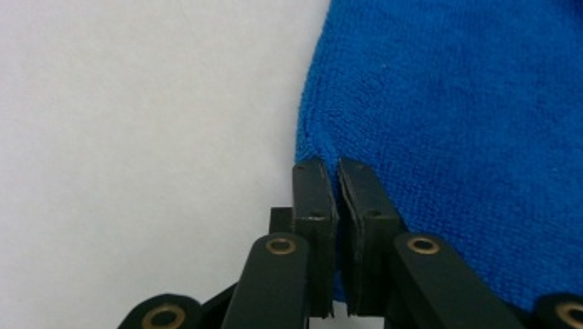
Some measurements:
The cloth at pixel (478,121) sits 10.2 cm from the camera.
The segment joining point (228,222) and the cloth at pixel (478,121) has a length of 8.2 cm.
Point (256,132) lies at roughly 13.4 cm from the camera.
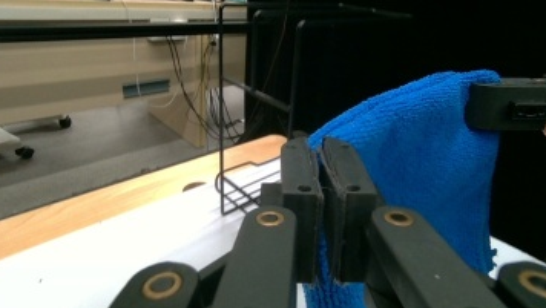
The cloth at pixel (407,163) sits 16.1 cm from the camera.
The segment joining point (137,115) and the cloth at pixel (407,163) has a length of 218.0 cm.
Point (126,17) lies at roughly 127.7 cm from the camera.
